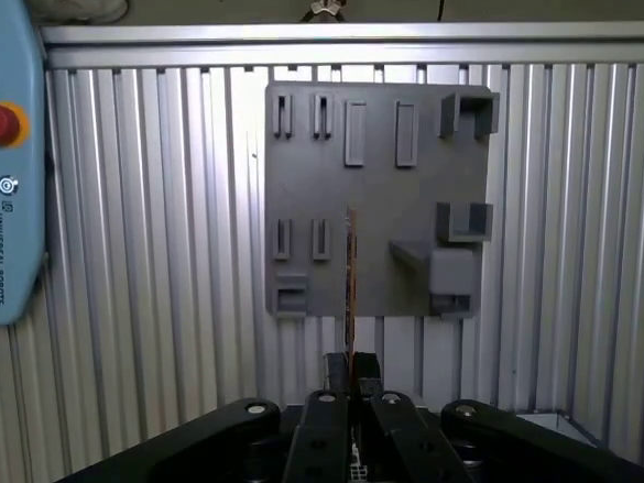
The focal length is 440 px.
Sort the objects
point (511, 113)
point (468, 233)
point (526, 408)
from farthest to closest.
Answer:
point (526, 408) > point (511, 113) > point (468, 233)

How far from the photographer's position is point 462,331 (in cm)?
43.2

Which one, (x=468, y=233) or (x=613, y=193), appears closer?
(x=468, y=233)

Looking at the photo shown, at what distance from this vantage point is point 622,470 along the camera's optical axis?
3.39 inches

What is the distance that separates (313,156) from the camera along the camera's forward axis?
399 mm

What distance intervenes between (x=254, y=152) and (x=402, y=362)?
0.821 ft

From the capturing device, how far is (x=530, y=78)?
0.410m

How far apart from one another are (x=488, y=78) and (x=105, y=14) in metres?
1.110

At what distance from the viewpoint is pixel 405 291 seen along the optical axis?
16.53 inches

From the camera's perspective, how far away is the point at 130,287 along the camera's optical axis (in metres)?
0.414

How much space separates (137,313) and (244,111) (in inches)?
8.60

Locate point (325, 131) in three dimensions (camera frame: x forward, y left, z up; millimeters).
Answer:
(386, -3, 97)

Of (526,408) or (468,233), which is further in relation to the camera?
(526,408)

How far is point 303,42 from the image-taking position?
0.398m

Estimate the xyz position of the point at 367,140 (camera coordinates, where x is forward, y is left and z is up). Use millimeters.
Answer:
(399, -41, 92)

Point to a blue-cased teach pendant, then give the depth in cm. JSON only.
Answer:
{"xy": [0, 147], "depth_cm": 35.3}

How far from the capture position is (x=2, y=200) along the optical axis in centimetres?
35.8

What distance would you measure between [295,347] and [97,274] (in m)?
0.203
